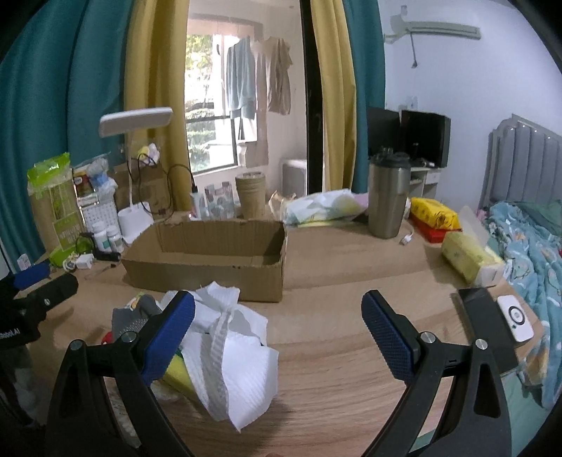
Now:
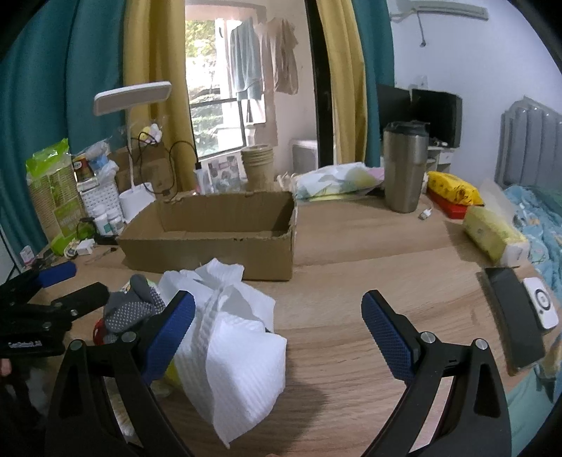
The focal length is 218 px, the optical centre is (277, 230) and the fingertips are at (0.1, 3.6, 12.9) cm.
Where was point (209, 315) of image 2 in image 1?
[220, 333]
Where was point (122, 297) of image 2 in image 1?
[129, 314]
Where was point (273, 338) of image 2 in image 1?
[268, 350]
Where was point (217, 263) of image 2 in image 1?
[216, 285]
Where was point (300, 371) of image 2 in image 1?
[290, 378]
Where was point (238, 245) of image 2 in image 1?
[235, 272]
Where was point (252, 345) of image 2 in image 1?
[251, 356]
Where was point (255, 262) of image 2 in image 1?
[250, 286]
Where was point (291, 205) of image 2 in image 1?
[282, 234]
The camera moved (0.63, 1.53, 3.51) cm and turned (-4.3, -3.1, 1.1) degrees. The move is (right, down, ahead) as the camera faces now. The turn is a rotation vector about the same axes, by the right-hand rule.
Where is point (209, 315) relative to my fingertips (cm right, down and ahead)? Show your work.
In image 1: (220, 333)
Lens distortion: large, but it mostly cancels out here
Corrected for the turn = (220, 333) rotated by (4.3, 3.1, -1.1) degrees = (236, 313)
Parallax in x = 236 − 209 = 27 px
Pixels from centre = 236 − 277 = -41 px
Depth = (focal length × move right − pixels from centre × move ahead) / parallax = (218 × 0.63 − (-41) × 3.51) / 27 = (137.34 − (-143.91)) / 27 = 281.25 / 27 = 10.4 cm
Right of the camera ≈ -3.6 cm
Down from the camera ≈ 4.5 cm
From the fingertips = (right, down, depth) − fingertips = (-3.6, 4.5, 10.4) − (0.1, 3.6, 12.9) = (-3.7, 0.9, -2.5) cm
Would closing now pinch that exact spot? maybe
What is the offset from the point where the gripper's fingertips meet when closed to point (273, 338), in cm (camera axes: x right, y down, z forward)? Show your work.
In image 1: (268, 350)
Lens distortion: too large to triangulate
Depth by eye ≈ 14.3 cm
Right of the camera ≈ -0.3 cm
Down from the camera ≈ 7.8 cm
From the fingertips = (right, down, depth) − fingertips = (-0.3, 7.8, 14.3) − (0.1, 3.6, 12.9) = (-0.4, 4.2, 1.4) cm
Would closing now pinch that exact spot? no
